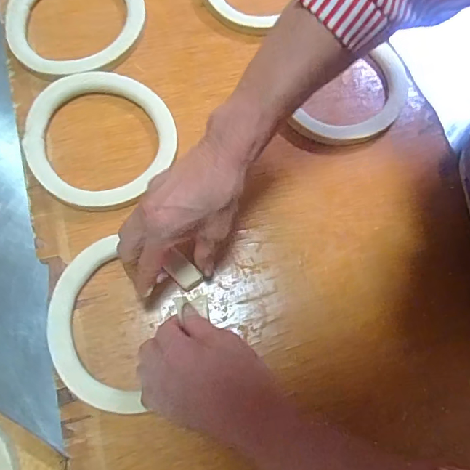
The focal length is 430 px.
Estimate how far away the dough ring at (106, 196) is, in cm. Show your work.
Opposite edges: (21, 140), (177, 140)
Physical span ≈ 16.2 cm
Span in pixels = 177 − 21 = 156 px
Distance from the camera = focal length × physical span ÷ span in pixels = 430 × 16.2 ÷ 156 = 44.7 cm
